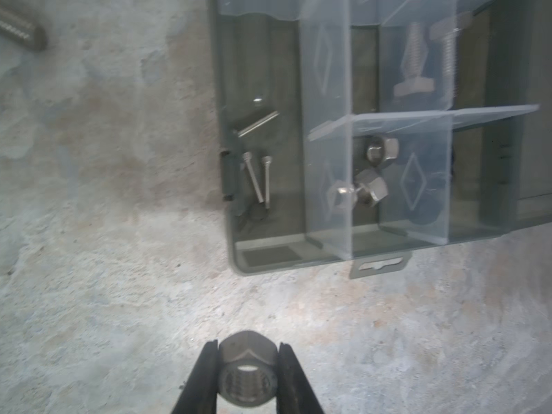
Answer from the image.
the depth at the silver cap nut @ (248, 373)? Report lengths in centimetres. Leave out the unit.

8.4

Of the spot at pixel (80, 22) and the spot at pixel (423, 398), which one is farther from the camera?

spot at pixel (423, 398)

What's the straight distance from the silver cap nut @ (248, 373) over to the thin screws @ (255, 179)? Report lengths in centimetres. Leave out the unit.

11.7

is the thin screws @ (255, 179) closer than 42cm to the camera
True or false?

true

